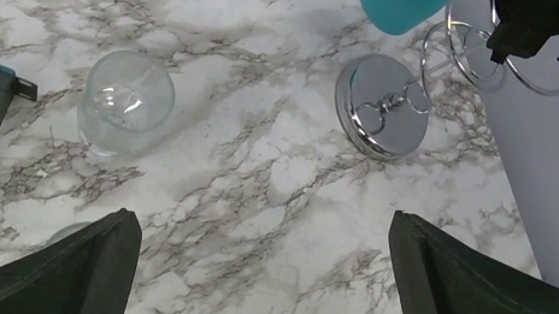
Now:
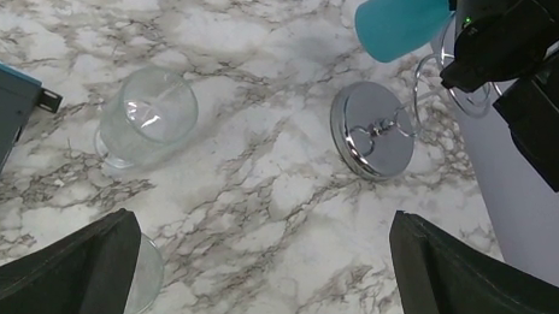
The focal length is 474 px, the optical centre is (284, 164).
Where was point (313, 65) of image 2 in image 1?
[317, 39]
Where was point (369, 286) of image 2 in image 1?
[377, 272]
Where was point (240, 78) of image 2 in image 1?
[235, 56]
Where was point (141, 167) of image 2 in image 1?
[128, 154]
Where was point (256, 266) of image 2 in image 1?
[253, 254]
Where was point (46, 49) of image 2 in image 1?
[24, 35]
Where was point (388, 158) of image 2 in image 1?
[399, 136]
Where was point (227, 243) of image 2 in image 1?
[221, 231]
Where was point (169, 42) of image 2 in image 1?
[157, 21]
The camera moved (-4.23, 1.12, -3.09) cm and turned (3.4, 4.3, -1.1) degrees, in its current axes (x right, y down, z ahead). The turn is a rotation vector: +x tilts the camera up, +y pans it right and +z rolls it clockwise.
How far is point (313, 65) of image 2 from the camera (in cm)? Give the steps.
Same point in image 1: (317, 39)
Lens distortion: small
Without the rotation = (317, 39) rotated by (-3.4, -4.3, 1.1) degrees = (283, 69)
Disparity in x = 283 − 313 = -30 px
Pixels from centre = 283 − 284 = -1 px
Depth = (focal length × move right − pixels from centre × move ahead) / disparity = (474 × (-4.23) − (-1) × (-3.09)) / (-30) = (-2005.02 − 3.09) / (-30) = -2008.11 / (-30) = 66.9 cm
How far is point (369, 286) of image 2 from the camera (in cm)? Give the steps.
Same point in image 1: (377, 272)
Lens distortion: small
Without the rotation = (377, 272) rotated by (-3.4, -4.3, 1.1) degrees = (339, 302)
Disparity in x = 339 − 369 = -30 px
Pixels from centre = 339 − 284 = 55 px
Depth = (focal length × move right − pixels from centre × move ahead) / disparity = (474 × (-4.23) − 55 × (-3.09)) / (-30) = (-2005.02 − (-169.95)) / (-30) = -1835.07 / (-30) = 61.2 cm
